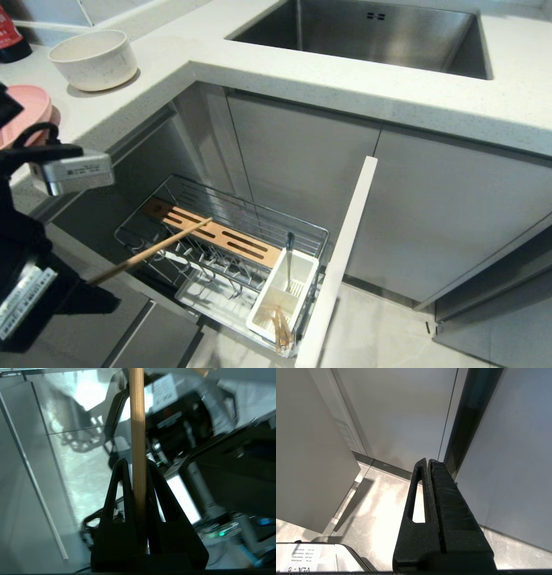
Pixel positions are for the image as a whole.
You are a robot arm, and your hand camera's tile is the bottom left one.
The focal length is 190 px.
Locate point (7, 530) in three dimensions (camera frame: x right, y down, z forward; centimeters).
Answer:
(-24.2, 11.0, 32.0)

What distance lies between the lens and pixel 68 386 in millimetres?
781

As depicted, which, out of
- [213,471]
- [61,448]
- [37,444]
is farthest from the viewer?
[61,448]

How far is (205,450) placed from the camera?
18.39 inches

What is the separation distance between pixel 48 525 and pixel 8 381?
45.5cm

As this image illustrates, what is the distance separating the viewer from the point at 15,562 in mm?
323

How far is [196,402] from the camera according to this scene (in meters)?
0.76

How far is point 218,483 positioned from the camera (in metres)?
0.41

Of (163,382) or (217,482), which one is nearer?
(217,482)

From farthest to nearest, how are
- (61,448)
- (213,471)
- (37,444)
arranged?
(61,448) > (37,444) > (213,471)

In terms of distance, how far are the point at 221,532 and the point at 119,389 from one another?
694mm

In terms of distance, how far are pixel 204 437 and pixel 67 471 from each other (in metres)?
0.72

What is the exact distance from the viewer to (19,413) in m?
0.51

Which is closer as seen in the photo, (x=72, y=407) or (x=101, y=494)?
(x=72, y=407)

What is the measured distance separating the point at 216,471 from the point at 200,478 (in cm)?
6.9

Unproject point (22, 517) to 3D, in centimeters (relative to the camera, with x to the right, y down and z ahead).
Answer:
(-26.0, 10.3, 39.3)

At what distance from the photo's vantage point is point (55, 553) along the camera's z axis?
580 mm

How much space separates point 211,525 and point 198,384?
0.51 metres

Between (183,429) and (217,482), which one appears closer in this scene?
(217,482)

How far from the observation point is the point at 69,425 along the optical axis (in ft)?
2.87

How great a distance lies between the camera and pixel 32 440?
1.874ft

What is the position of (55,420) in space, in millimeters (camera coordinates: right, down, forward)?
(-385, -237, 839)

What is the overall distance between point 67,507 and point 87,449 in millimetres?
325
